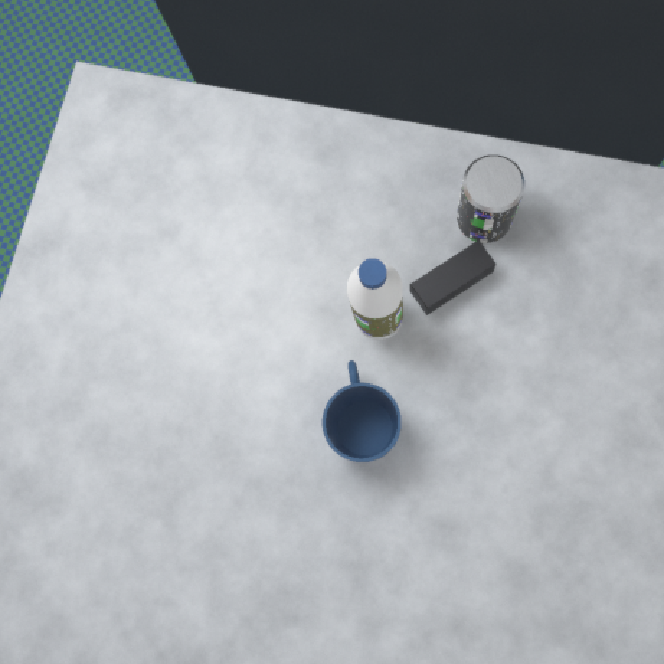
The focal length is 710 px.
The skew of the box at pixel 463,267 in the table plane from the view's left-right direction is 33°.
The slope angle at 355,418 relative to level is 0°.
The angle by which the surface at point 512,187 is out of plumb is 89°.
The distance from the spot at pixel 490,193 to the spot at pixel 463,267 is 4.1 inches.
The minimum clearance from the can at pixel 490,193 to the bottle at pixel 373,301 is 4.9 inches.
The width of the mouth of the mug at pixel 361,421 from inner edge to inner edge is 3.3 inches.
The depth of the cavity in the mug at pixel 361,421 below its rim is 2.8 inches.
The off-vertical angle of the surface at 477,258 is 90°.
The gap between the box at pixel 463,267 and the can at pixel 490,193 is 0.3 inches.
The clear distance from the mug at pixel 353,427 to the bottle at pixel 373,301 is 1.6 inches.
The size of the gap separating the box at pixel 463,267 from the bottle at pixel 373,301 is 0.8 inches.
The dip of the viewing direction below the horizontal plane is 75°.
